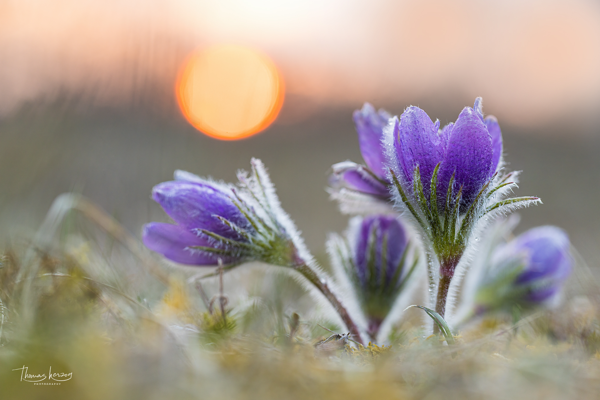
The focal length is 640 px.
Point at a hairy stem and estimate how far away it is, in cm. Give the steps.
Location: (331, 300)
Endpoints: (302, 264), (364, 343)
Size in the image = √((364 - 302)² + (343 - 264)²) = 100 px
True size ≈ 3.3 cm
Distance from the camera = focal length · true size / size in the image = 640 · 3.3 / 100 = 21.1 cm
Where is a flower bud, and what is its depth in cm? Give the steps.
Location: (377, 264)
Endpoints: (373, 336), (377, 215)
Size in the image = √((377 - 373)² + (336 - 215)²) = 121 px
True size ≈ 4.3 cm
Distance from the camera = focal length · true size / size in the image = 640 · 4.3 / 121 = 22.7 cm
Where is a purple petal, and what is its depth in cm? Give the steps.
Location: (466, 156)
Endpoints: (461, 207), (472, 109)
Size in the image = √((472 - 461)² + (207 - 109)²) = 99 px
True size ≈ 2.7 cm
Distance from the camera = focal length · true size / size in the image = 640 · 2.7 / 99 = 17.5 cm
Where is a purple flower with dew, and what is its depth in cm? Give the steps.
Location: (449, 182)
Endpoints: (439, 120), (442, 315)
Size in the image = √((442 - 439)² + (315 - 120)²) = 195 px
True size ≈ 5.6 cm
Distance from the camera = focal length · true size / size in the image = 640 · 5.6 / 195 = 18.4 cm
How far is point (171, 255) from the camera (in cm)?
20.7
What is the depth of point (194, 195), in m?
0.199
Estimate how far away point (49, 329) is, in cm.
13.4
